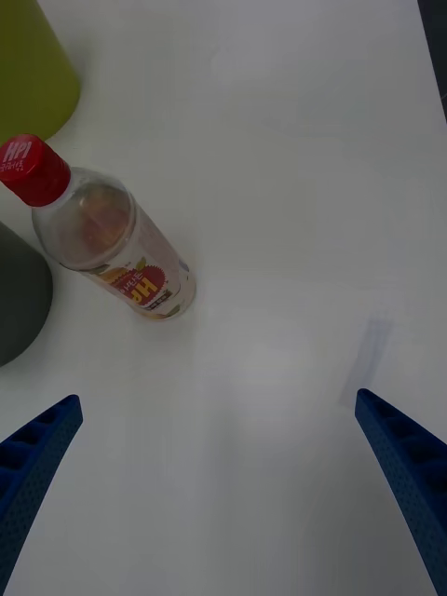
Question: Who's farther from the camera here, the bottle at (x=112, y=242) or the spot at (x=145, y=545)?
Answer: the spot at (x=145, y=545)

Question: Which one is farther, camera-wise: the spot at (x=286, y=535) or the spot at (x=17, y=51)?
Answer: the spot at (x=17, y=51)

Question: From the bottle at (x=112, y=242), how far is the spot at (x=237, y=504)?
Answer: 23.6 cm

Question: Which is closest to the camera between the spot at (x=325, y=84) and the spot at (x=237, y=504)?
Answer: the spot at (x=237, y=504)

Question: Guess how far the spot at (x=226, y=473) is from the lens.
Answer: 31.4 cm

Question: Tell me how far into the scene the spot at (x=336, y=487) sits, measured from the camera.
Answer: 29.3 cm

